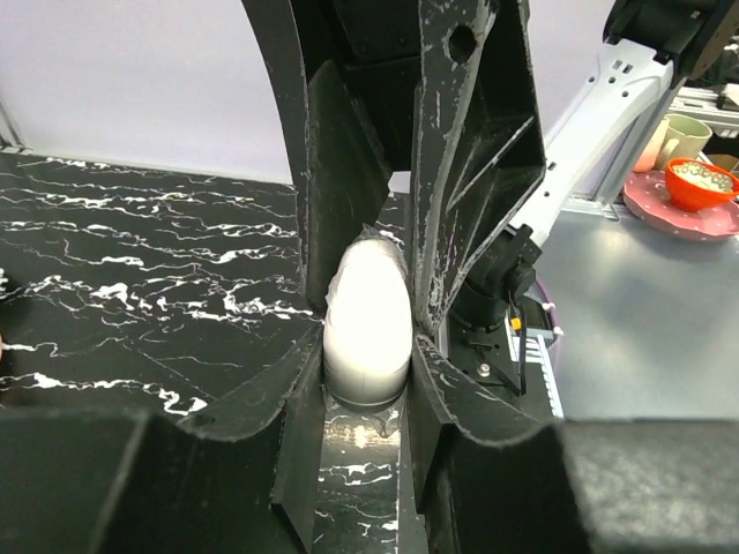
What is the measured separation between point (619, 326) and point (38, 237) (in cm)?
76.6

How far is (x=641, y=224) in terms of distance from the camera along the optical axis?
74.2 centimetres

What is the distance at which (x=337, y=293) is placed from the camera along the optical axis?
0.13 meters

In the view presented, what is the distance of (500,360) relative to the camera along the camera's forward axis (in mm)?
506

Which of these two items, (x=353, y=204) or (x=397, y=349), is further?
(x=353, y=204)

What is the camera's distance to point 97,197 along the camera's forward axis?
2.135ft

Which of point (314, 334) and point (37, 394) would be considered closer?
point (314, 334)

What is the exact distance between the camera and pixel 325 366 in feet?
0.35

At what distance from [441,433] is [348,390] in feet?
0.18

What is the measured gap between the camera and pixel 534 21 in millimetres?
618

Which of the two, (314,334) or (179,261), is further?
(179,261)

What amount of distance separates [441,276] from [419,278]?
1.1cm

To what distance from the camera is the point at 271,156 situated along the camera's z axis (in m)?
0.76

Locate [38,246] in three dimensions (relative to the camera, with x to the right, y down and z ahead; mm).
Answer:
(-428, -45, 573)

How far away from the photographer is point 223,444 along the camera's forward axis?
1.61 inches

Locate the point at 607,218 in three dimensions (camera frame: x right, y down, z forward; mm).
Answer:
(394, -104, 745)

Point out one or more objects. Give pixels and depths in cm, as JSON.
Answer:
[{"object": "charging case", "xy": [367, 313], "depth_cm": 11.8}]

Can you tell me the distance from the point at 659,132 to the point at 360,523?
0.78 m
